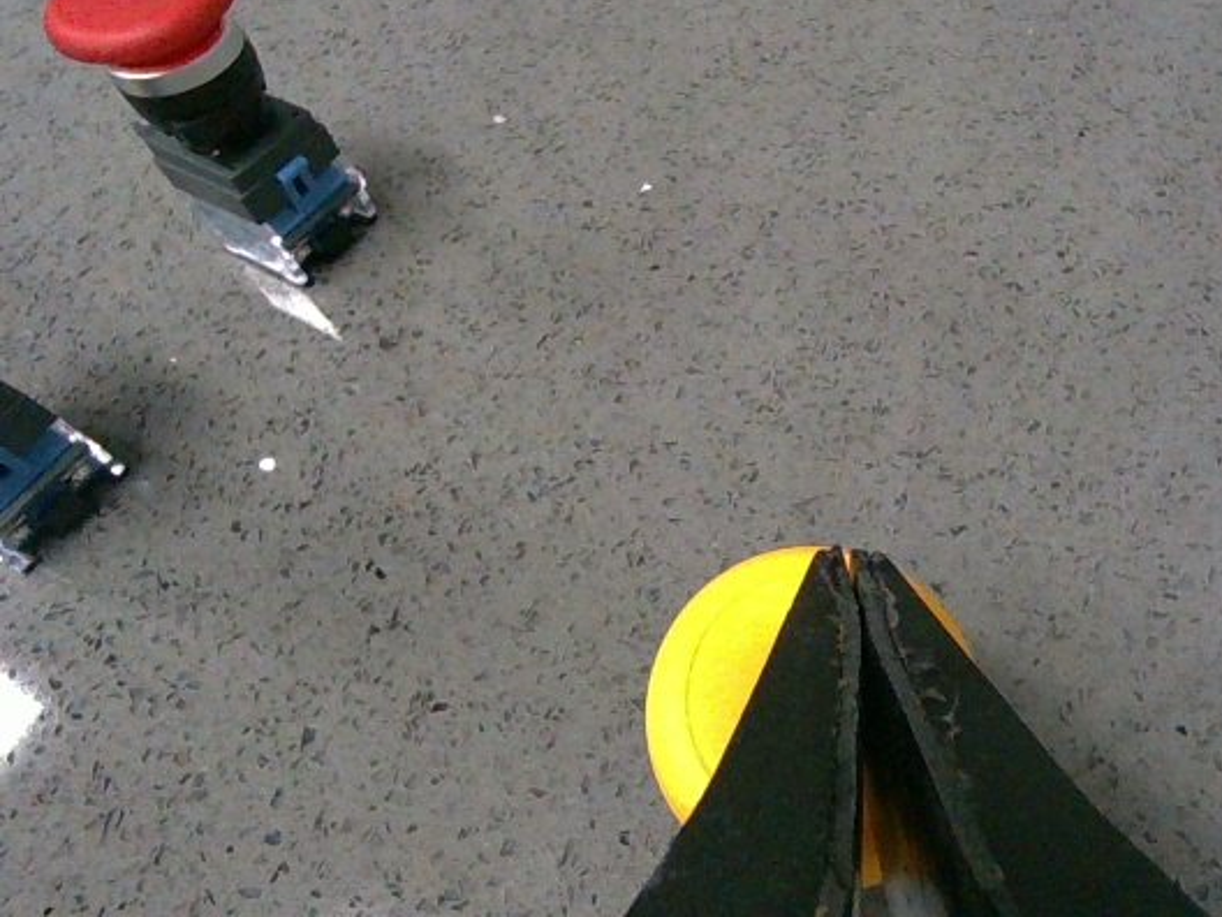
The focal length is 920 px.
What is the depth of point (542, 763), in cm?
17.7
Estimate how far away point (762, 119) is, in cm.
27.5
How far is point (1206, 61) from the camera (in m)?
0.28
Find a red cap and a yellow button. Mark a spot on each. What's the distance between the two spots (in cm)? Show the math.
Red cap: at (142, 8), depth ≈ 18.7 cm
Yellow button: at (718, 644), depth ≈ 10.6 cm
Difference in the image plane ≈ 16.0 cm
Depth difference = 18.7 - 10.6 = 8.1 cm
Distance = sqrt(difference in the image plane^2 + depth difference^2) = sqrt(16.0^2 + 8.1^2) = 17.9 cm
